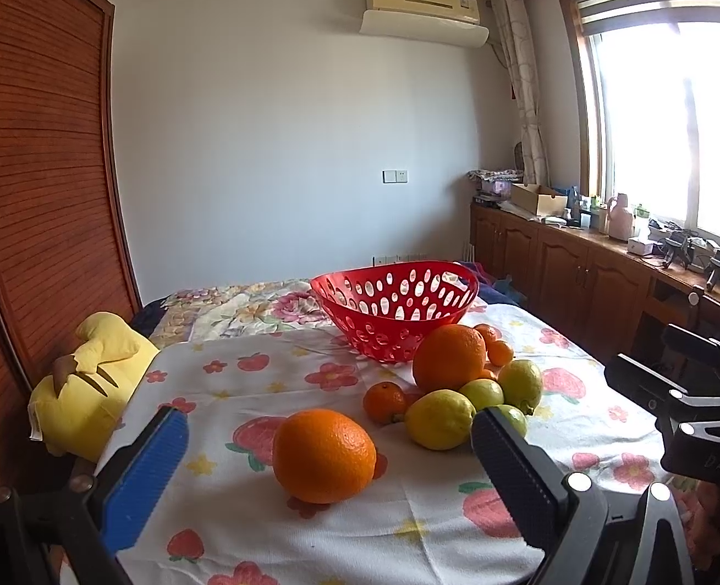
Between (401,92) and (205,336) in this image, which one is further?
(401,92)

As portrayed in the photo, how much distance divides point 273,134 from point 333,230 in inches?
29.48

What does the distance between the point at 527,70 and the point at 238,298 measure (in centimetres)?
223.1

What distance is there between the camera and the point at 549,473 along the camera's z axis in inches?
2.64

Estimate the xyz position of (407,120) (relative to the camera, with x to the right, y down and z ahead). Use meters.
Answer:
(0.337, -1.150, 2.044)

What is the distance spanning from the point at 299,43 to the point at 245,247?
142.8 cm

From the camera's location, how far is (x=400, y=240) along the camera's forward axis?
7.689 feet

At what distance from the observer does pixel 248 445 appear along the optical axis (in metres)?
0.309

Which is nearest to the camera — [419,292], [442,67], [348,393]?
[348,393]

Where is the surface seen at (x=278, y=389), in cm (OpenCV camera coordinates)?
(-10.1, 12.2, 40.3)

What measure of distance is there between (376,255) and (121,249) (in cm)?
165.1

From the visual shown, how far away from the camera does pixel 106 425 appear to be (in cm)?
43.8

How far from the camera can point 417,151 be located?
2.134 meters

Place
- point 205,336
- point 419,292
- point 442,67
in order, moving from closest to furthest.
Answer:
point 419,292
point 205,336
point 442,67

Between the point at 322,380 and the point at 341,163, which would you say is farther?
the point at 341,163

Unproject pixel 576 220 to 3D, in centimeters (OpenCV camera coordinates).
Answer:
(122.7, -41.9, 159.9)

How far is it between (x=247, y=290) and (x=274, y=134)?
109.5cm

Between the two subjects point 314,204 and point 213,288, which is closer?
point 213,288

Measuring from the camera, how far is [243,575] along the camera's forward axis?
0.562 feet

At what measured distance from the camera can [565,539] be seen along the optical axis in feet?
0.148

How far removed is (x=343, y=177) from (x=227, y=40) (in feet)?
4.081

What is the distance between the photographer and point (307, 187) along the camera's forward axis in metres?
2.079

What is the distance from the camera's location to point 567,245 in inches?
57.09
